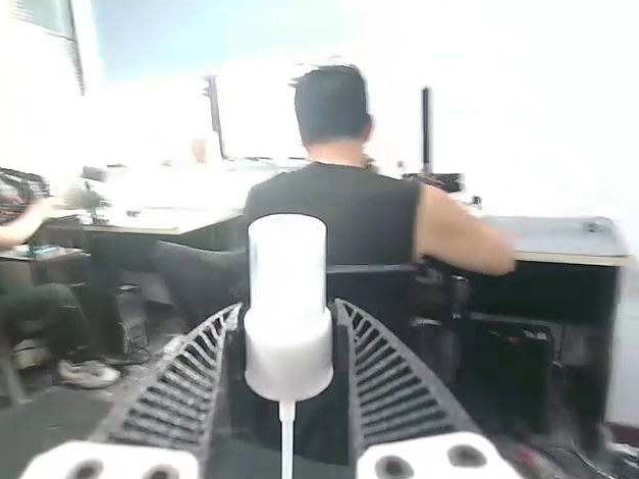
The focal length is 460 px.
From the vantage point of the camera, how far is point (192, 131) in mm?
2543

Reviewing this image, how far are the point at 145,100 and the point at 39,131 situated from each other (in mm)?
645

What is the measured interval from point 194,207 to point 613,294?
6.050 feet

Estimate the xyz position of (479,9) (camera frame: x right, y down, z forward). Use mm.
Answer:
(572, -822, 1657)

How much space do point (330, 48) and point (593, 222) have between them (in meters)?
1.249

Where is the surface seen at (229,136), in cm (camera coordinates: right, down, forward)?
(-47.4, -54.6, 242.7)

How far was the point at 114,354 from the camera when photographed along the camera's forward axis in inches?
84.35

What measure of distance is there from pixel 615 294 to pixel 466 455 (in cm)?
166.3

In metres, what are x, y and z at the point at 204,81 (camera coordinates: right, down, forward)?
(-0.605, -0.833, 2.417)

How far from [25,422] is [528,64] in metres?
1.724

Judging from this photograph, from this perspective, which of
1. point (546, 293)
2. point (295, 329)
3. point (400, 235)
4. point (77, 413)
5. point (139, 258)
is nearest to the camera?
point (295, 329)

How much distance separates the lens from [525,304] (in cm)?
159.0

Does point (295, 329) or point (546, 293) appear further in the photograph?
point (546, 293)

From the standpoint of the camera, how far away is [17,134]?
2.584 meters

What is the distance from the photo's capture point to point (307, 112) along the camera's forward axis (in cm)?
90.7

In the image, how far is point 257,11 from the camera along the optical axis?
85.19 inches

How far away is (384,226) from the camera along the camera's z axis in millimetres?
808

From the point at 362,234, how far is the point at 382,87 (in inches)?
50.90

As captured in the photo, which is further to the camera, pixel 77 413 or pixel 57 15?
pixel 57 15

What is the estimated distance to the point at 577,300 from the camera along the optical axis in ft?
4.996

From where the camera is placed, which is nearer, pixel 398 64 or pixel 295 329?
pixel 295 329

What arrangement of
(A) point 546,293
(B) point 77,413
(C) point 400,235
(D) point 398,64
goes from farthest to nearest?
(D) point 398,64 > (A) point 546,293 > (C) point 400,235 > (B) point 77,413

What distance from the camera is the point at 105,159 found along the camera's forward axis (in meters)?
2.931
